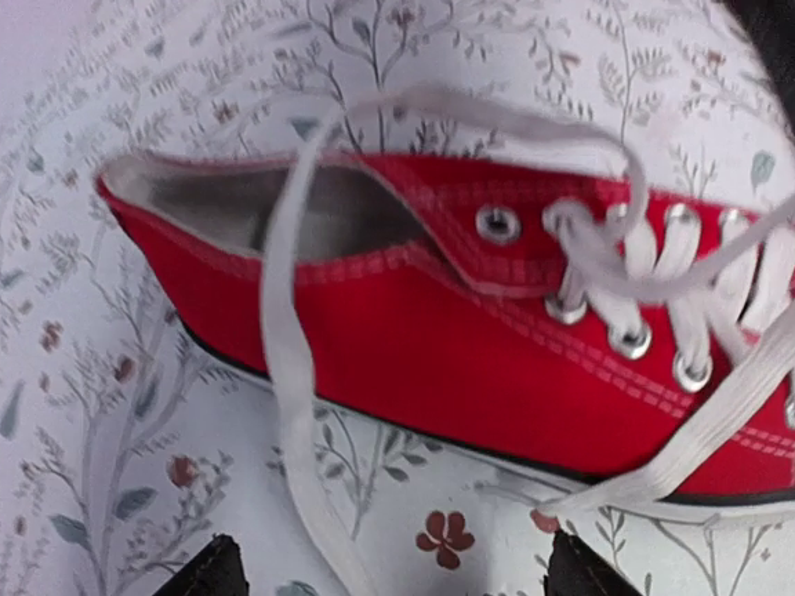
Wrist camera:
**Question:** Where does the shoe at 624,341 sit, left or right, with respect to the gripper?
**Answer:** Right.

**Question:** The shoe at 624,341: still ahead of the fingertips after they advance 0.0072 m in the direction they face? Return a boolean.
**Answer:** True

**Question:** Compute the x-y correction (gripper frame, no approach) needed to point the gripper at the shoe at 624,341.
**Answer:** Right: 0.047 m, up: 0.045 m.

